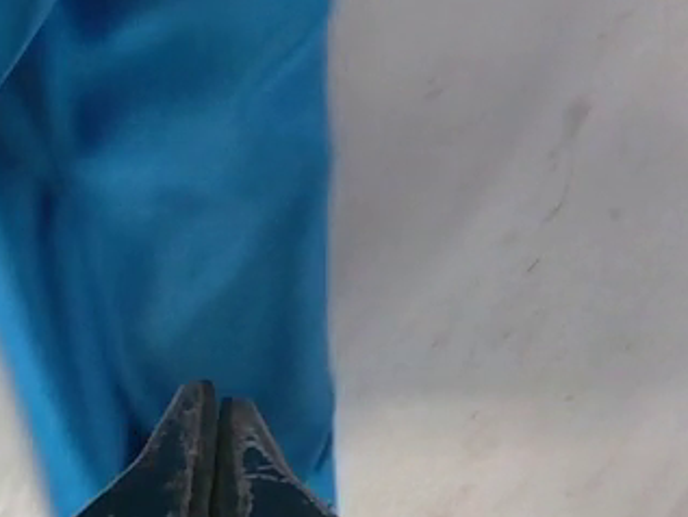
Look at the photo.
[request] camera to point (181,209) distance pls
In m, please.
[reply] Depth: 0.190 metres.
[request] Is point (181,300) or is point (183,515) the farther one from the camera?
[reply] Point (181,300), I'd say.
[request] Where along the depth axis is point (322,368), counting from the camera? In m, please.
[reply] Close to 0.245 metres.
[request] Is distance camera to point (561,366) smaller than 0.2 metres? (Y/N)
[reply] N
